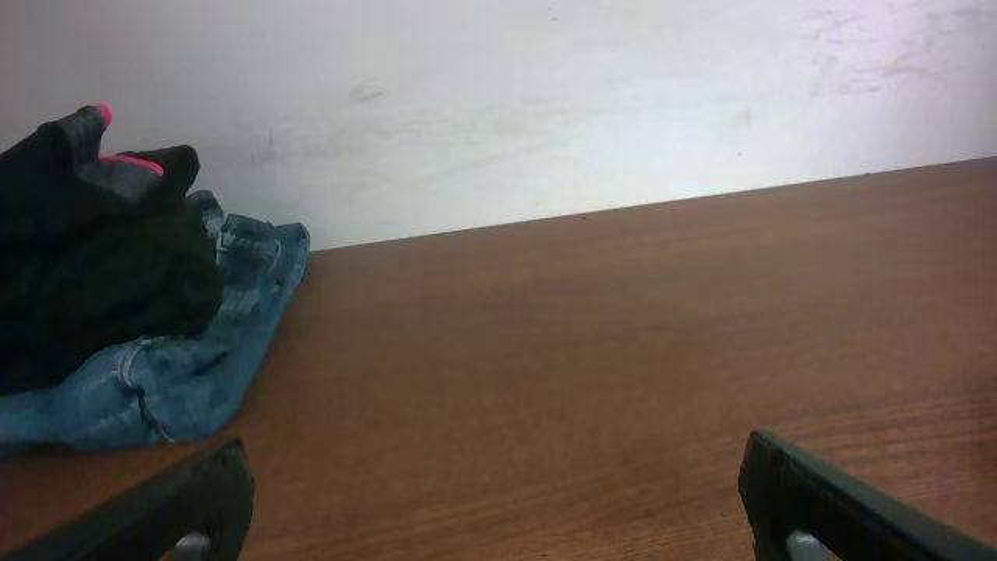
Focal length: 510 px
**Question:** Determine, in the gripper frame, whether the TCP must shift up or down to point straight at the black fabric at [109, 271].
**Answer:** Down.

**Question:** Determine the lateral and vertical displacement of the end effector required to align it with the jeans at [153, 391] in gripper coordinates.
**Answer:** 0.229 m to the left; 0.137 m down.

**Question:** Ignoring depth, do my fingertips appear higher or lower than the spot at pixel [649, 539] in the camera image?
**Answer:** Higher.

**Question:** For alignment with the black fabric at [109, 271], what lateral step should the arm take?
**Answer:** 0.271 m to the left.

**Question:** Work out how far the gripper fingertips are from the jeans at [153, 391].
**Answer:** 0.329 m.

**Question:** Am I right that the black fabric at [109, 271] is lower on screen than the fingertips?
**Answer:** No.

